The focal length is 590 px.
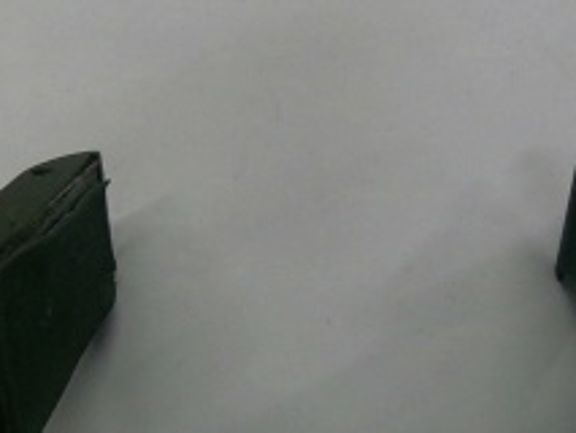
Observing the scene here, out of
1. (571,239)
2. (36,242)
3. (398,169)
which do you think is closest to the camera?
(36,242)

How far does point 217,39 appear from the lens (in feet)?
0.415

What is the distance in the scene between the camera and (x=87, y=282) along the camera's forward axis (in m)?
0.086

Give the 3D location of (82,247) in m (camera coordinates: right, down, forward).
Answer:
(-0.029, 0.004, 0.083)

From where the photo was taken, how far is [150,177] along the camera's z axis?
0.371ft

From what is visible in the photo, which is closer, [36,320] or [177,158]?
[36,320]

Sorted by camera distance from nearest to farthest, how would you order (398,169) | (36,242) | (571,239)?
1. (36,242)
2. (571,239)
3. (398,169)

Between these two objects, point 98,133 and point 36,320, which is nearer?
point 36,320

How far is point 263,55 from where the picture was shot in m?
0.125

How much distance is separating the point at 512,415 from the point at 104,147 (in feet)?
0.290

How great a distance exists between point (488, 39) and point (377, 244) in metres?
0.055

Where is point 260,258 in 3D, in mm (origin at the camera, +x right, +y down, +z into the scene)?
(-5, 7, 107)

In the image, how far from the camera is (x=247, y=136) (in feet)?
0.383

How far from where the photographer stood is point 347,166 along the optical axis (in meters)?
0.114

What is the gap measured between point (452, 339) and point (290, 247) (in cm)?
3.2

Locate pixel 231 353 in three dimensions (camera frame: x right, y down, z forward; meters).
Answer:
(-0.010, 0.023, 0.100)

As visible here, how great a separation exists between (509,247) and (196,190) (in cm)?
5.9

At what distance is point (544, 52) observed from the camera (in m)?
0.125

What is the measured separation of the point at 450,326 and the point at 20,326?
0.223ft

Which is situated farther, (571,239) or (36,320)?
(571,239)

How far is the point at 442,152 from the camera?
11.5cm

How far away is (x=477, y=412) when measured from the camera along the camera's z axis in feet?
0.315
